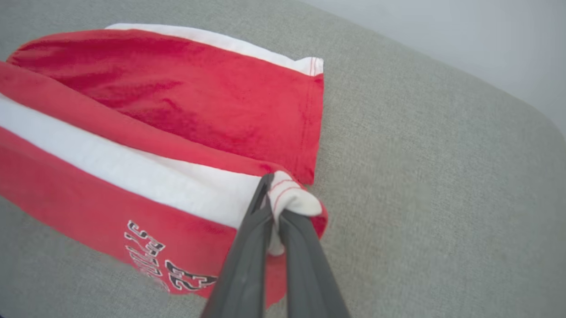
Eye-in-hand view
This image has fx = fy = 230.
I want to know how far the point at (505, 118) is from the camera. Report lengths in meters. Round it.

0.28

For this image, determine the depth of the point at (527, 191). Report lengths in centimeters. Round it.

24

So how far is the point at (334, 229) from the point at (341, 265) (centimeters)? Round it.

3

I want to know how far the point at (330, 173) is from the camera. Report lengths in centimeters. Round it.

22

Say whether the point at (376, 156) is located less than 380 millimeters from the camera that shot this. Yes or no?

yes

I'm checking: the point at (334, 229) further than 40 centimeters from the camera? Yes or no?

no

